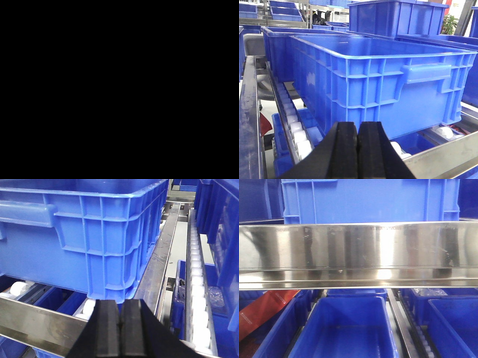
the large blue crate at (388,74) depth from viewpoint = 28.9 centimetres
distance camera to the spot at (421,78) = 31.0 centimetres
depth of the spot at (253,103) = 38.3 centimetres
